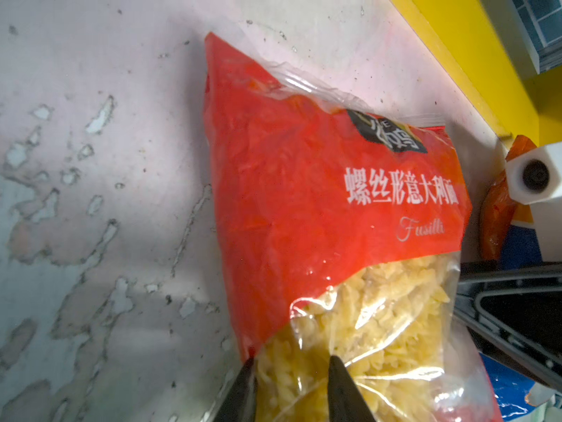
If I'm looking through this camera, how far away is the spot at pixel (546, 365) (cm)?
11.5
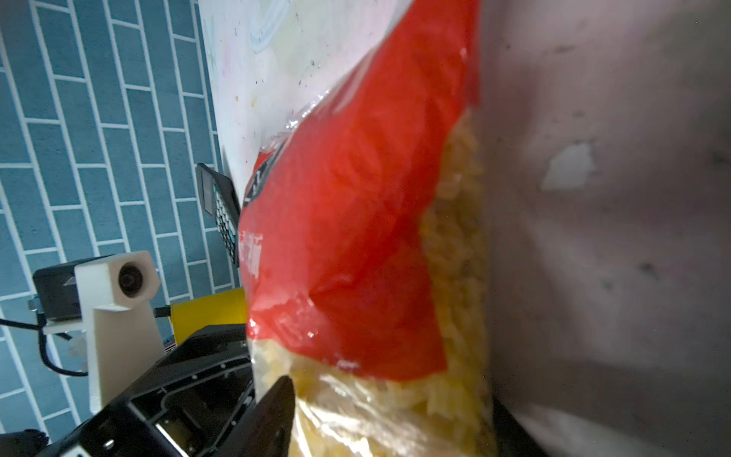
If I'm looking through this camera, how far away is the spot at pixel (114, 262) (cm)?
14.7
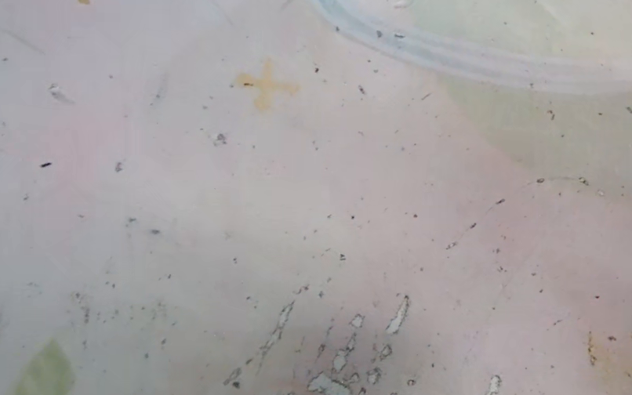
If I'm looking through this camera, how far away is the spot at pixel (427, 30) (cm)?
26.1
